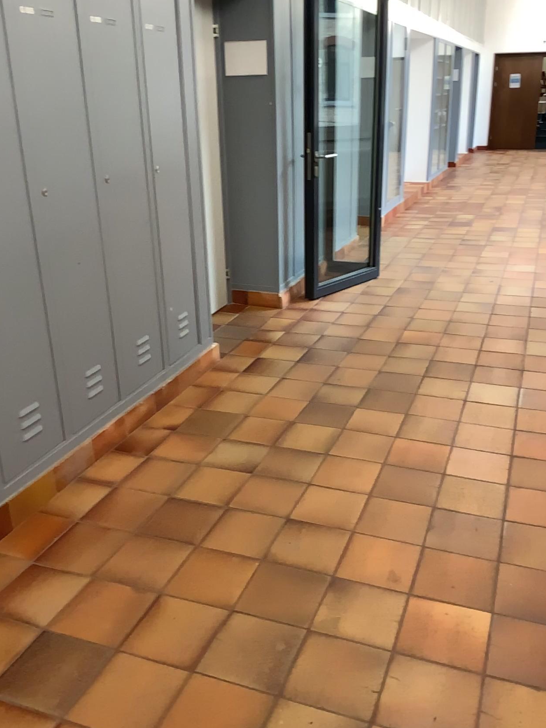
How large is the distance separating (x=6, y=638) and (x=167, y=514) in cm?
74

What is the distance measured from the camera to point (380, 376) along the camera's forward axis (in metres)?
3.83

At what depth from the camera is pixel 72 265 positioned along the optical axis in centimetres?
278

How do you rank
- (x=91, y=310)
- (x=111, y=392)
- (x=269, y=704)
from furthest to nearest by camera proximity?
(x=111, y=392), (x=91, y=310), (x=269, y=704)

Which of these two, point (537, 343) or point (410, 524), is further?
point (537, 343)

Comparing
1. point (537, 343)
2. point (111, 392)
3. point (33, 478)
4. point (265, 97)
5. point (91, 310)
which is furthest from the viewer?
point (265, 97)

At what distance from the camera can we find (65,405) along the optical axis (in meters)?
2.86

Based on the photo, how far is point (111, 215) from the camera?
3.00 m

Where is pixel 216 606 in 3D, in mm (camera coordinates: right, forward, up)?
(-175, 2177, -749)

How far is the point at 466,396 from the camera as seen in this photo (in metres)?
3.57

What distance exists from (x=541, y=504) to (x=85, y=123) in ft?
7.54

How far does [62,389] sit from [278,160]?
268 centimetres

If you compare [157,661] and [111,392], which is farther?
[111,392]

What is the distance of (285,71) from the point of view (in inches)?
185

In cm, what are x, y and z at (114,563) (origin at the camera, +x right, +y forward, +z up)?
(-53, 238, -67)

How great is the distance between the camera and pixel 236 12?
175 inches

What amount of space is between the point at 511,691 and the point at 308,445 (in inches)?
57.0

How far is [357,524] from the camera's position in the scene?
2553 millimetres

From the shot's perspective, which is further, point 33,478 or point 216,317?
point 216,317

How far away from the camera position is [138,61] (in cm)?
304

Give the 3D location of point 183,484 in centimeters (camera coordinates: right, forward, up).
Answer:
(-36, 285, -49)

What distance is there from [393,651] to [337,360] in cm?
226

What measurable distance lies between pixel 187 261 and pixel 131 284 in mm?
525
